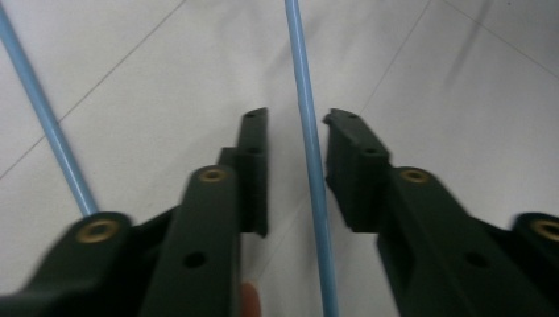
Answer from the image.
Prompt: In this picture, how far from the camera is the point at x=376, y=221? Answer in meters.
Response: around 0.079 meters

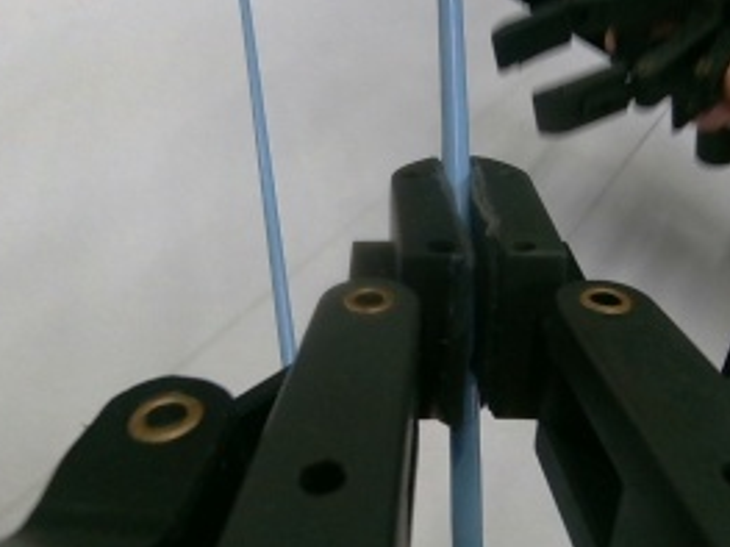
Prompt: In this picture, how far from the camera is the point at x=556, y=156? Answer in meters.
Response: around 0.375 meters

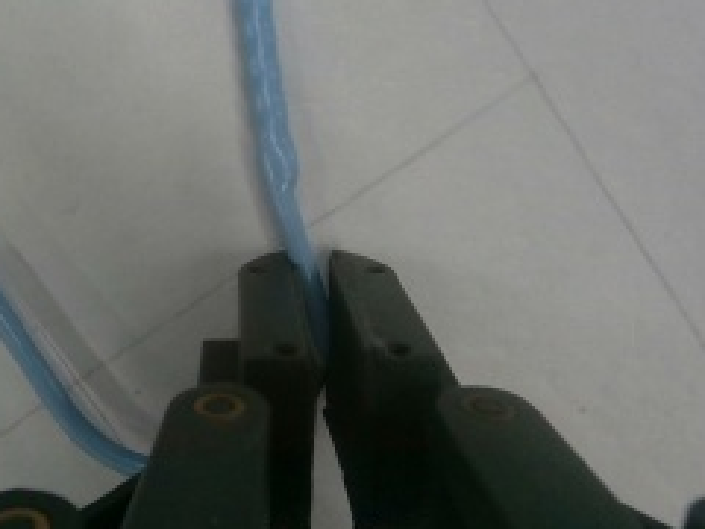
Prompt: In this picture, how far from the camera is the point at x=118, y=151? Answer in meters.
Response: around 0.102 meters

